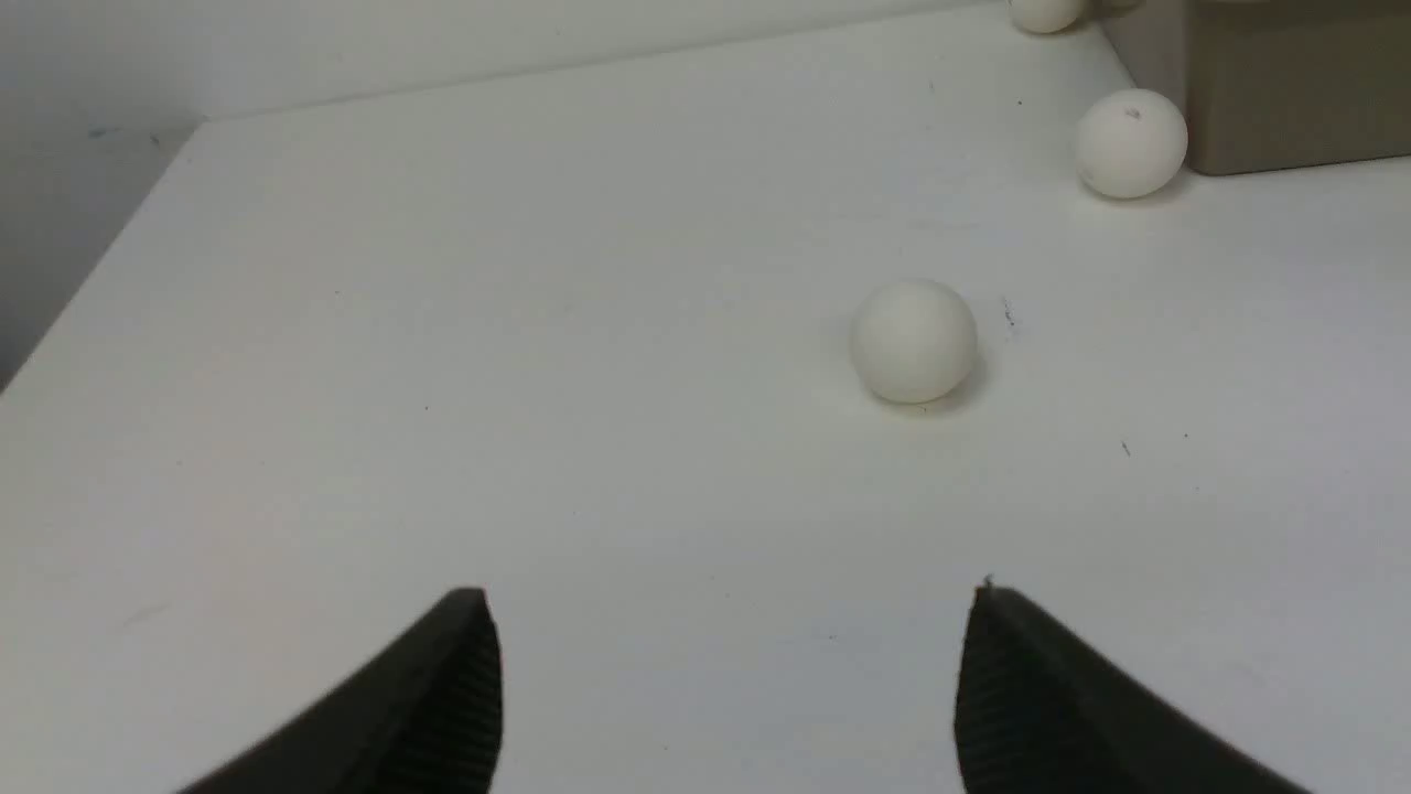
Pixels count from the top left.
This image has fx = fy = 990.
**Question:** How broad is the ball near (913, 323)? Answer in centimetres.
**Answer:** approx. 3.9 centimeters

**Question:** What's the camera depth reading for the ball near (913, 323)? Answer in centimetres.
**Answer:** approx. 30.6 centimeters

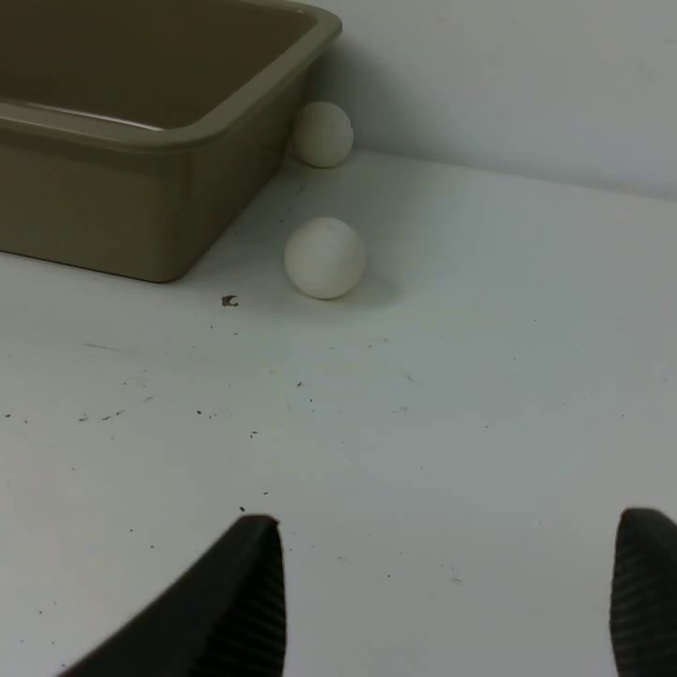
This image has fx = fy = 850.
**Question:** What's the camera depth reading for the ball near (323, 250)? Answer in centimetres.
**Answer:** approx. 41.0 centimeters

